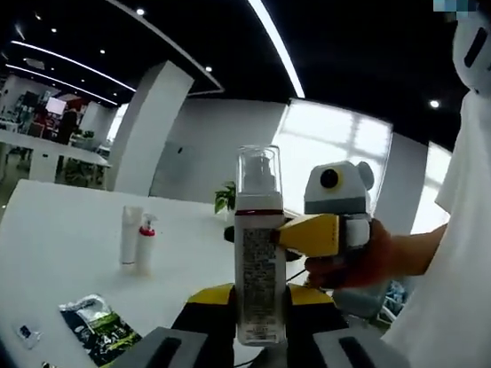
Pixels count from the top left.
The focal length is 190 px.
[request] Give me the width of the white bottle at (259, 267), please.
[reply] 2.4 cm
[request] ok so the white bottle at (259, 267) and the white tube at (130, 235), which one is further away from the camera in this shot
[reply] The white tube
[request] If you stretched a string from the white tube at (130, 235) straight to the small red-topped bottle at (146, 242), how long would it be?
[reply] 5.0 cm
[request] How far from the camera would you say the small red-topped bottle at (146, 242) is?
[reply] 40.6 cm
